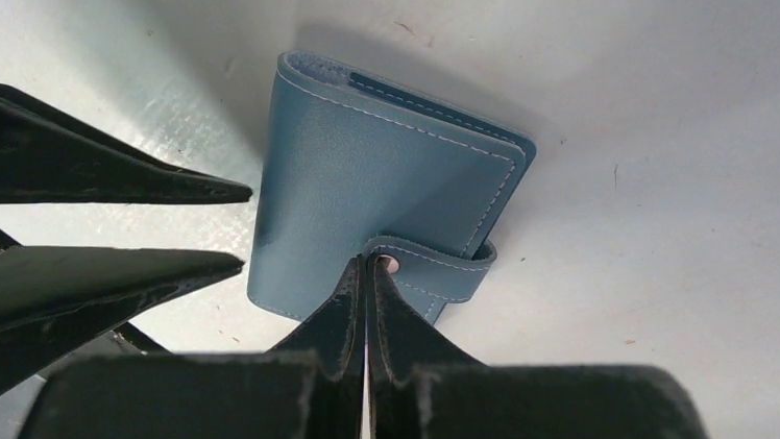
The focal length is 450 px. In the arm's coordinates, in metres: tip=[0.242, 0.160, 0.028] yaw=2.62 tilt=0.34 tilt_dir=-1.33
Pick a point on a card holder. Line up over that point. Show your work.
Card holder: pixel (394, 171)
Spot straight below the gripper: (381, 228)
Error right in the picture ≈ 0.007 m
Error up in the picture ≈ 0.035 m
Picture right, in the arm's axes = (cos(yaw), sin(yaw)) = (cos(2.62), sin(2.62)) = (-0.867, 0.498)
Picture up, in the arm's axes = (-sin(yaw), cos(yaw)) = (-0.498, -0.867)
Move = error right × picture right + error up × picture up = 0.007 × (-0.867, 0.498) + 0.035 × (-0.498, -0.867) = (-0.023, -0.027) m
Target = tip + move = (0.242, 0.160) + (-0.023, -0.027) = (0.219, 0.133) m
Length of the move = √((-0.023)² + (-0.027)²) = 0.035 m
Already lined up (within 0.02 m)? 0.035 ≥ 0.02, so no
